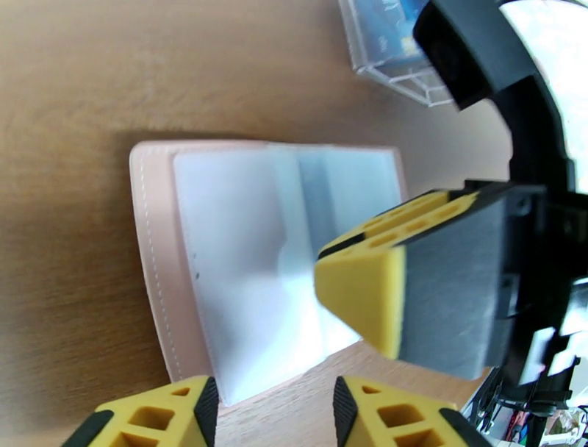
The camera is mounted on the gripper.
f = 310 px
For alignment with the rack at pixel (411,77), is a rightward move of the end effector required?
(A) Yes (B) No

A

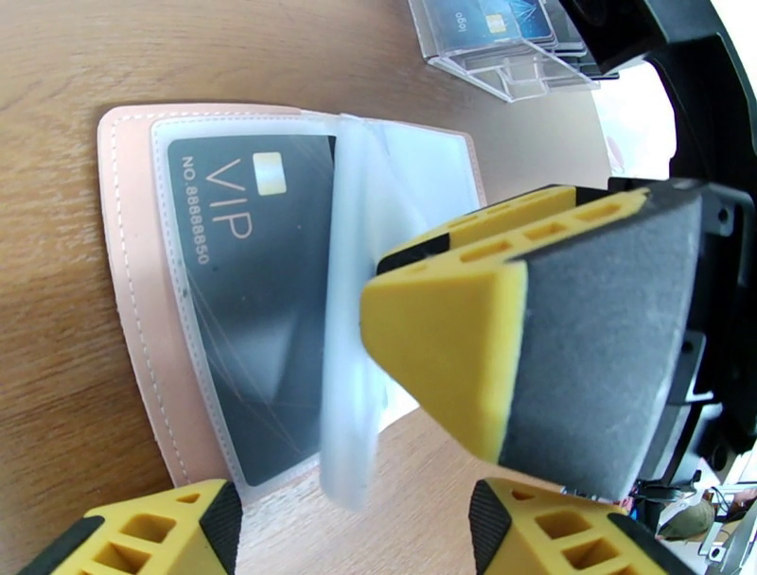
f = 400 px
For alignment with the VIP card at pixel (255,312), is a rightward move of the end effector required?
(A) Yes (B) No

B

